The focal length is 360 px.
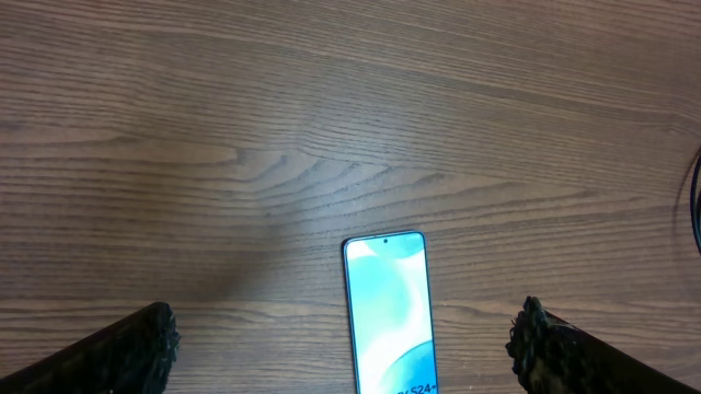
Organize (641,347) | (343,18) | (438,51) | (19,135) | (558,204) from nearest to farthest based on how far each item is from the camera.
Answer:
1. (19,135)
2. (343,18)
3. (438,51)
4. (558,204)
5. (641,347)

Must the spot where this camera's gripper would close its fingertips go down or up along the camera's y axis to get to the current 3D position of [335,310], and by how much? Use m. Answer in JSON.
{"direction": "down", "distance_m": 0.064}

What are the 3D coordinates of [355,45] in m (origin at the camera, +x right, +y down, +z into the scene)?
(0.004, -0.134, 0.314)

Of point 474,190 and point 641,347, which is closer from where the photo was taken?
point 474,190

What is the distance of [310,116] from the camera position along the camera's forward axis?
302 millimetres

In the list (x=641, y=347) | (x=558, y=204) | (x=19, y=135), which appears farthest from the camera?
(x=641, y=347)

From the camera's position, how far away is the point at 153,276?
0.270 m

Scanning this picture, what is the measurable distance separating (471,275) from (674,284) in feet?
0.908

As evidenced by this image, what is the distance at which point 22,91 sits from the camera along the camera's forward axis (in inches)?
9.80

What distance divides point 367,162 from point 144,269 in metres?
0.198

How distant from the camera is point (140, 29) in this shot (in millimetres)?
269

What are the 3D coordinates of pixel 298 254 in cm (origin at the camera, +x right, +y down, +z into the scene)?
(-4.4, 4.8, 29.9)

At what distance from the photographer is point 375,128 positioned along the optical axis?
12.50 inches

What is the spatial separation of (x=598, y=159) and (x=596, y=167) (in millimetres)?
10

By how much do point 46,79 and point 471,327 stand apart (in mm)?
406

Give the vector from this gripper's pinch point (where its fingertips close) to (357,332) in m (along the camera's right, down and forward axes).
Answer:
(0.006, 0.082, 0.209)

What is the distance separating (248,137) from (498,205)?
0.245 m

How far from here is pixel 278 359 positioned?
294 millimetres

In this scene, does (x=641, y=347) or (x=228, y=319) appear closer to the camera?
(x=228, y=319)

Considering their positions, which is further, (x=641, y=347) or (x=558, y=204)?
(x=641, y=347)

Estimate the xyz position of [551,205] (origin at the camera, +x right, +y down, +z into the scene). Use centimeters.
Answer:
(20.8, 0.8, 36.8)

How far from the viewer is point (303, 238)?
30.0 centimetres

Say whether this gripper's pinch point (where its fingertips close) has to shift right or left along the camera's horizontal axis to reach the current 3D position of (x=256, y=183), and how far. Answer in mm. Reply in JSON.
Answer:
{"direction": "left", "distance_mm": 76}

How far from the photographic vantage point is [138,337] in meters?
0.079

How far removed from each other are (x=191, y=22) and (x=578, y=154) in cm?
39.5

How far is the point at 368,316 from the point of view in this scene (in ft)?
1.003

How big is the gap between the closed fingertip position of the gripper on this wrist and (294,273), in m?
0.210
